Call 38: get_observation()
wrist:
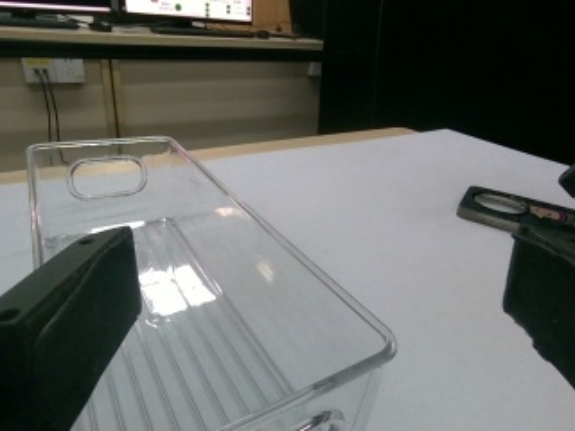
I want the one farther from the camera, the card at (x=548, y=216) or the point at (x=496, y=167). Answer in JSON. {"value": "point at (x=496, y=167)"}
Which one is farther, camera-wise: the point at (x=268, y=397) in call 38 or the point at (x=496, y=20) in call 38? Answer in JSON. {"value": "point at (x=496, y=20) in call 38"}
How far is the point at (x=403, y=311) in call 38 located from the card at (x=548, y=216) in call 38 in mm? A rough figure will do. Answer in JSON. {"value_mm": 232}
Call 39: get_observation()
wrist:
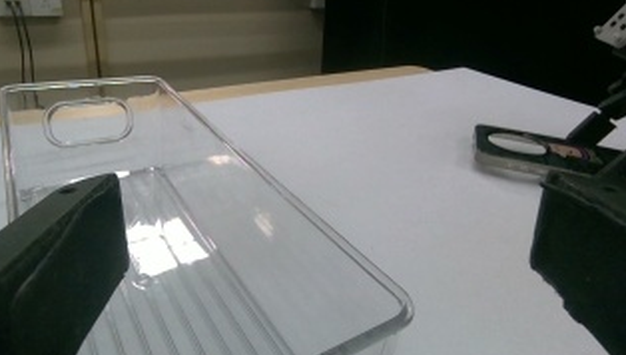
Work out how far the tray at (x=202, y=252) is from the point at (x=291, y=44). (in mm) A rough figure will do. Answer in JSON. {"value_mm": 1855}
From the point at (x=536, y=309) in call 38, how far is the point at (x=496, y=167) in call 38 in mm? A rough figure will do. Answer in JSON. {"value_mm": 529}
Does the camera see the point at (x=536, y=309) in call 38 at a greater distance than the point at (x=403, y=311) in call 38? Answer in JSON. {"value": false}
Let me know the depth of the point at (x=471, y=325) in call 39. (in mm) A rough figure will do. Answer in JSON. {"value_mm": 227}
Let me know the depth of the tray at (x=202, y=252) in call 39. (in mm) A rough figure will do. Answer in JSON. {"value_mm": 253}
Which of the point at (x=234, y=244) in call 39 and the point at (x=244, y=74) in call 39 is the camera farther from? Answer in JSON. {"value": "point at (x=244, y=74) in call 39"}
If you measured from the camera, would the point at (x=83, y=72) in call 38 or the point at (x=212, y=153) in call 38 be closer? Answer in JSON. {"value": "point at (x=212, y=153) in call 38"}
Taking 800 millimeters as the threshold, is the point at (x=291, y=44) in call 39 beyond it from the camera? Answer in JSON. {"value": true}
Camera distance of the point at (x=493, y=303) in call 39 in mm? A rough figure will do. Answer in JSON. {"value_mm": 243}
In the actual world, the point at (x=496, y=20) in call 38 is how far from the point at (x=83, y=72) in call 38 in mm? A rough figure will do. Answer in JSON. {"value_mm": 1401}
